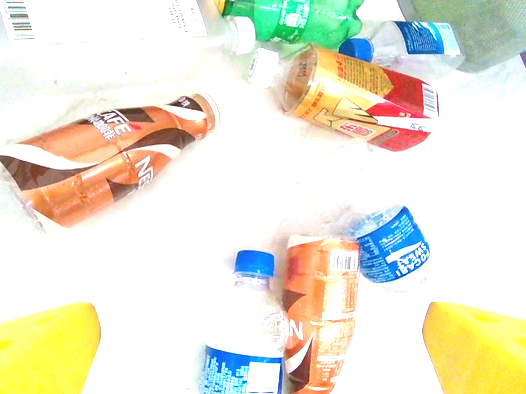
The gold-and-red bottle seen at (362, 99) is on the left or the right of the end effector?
Right.

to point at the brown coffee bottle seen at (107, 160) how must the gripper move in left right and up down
3.7 inches left and 0.3 inches up.

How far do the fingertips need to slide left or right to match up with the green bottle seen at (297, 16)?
1.4 inches right.

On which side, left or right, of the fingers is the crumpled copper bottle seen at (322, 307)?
Right.

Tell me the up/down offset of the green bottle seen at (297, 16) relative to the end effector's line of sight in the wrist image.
3.7 inches up.

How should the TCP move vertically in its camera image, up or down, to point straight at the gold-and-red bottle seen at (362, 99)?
Up.

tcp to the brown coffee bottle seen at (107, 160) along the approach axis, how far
~4.7 inches.

